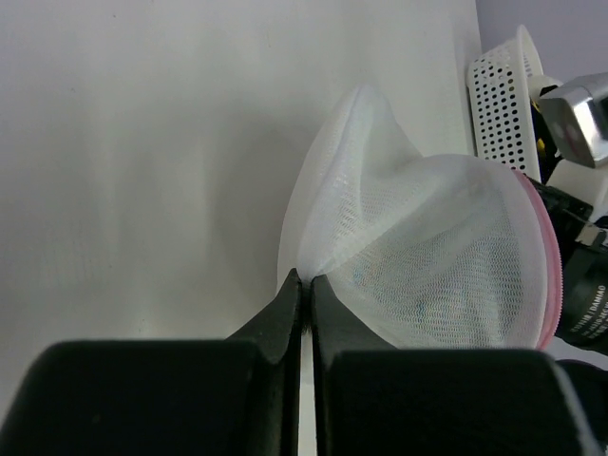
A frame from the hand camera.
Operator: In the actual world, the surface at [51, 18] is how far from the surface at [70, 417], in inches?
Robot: 7.3 inches
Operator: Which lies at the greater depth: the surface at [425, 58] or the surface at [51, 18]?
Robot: The surface at [425, 58]
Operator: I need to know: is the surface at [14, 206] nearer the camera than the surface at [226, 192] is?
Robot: Yes
